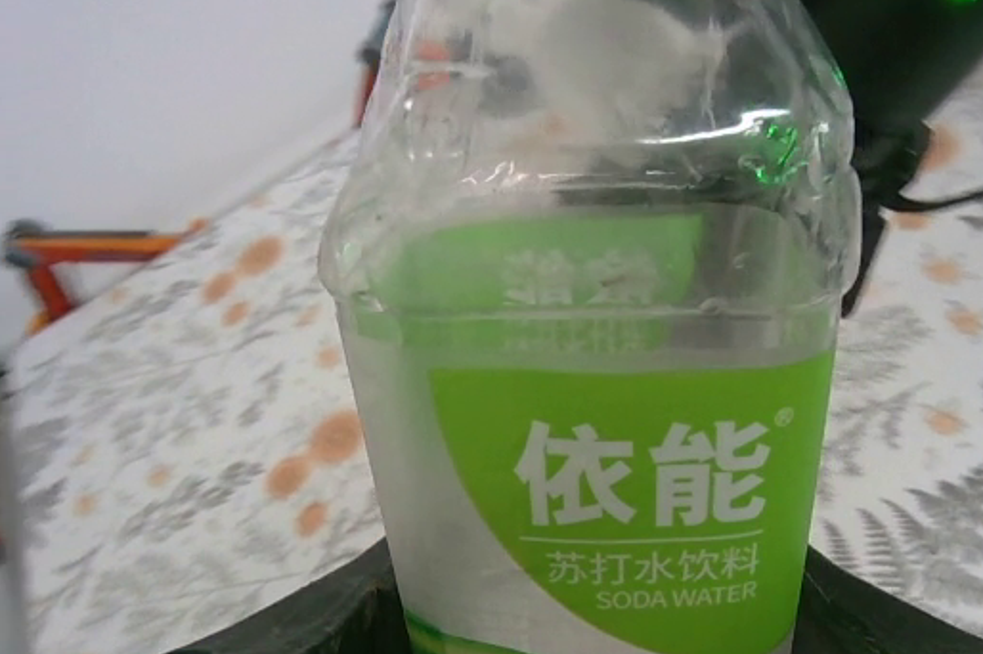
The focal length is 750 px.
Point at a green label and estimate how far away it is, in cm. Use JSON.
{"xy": [651, 494], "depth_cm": 7.6}
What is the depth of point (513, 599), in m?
0.084
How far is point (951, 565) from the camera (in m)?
0.343
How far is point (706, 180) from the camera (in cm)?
6.9
